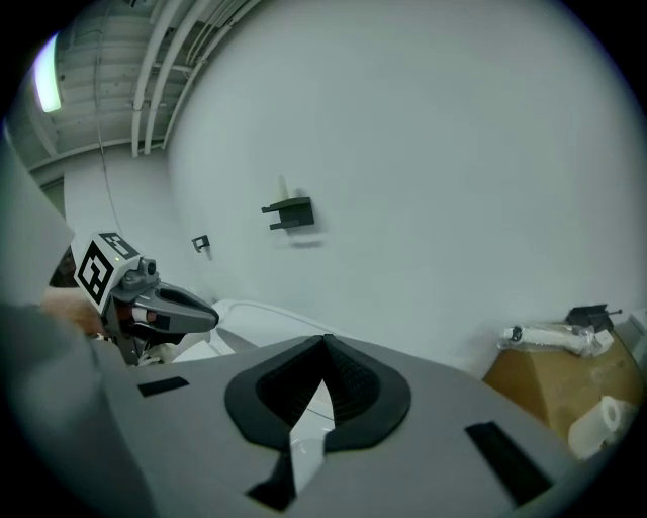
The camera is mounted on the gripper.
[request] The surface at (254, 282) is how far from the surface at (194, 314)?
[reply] Close to 84 cm.
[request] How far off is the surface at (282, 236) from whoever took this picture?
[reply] The surface at (282, 236) sits about 66 cm away.
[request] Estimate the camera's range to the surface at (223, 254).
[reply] 104 cm or so.
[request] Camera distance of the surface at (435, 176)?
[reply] 32 cm from the camera.
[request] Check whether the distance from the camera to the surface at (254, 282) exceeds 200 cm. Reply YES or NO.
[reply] NO
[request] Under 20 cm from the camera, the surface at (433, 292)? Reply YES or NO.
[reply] NO
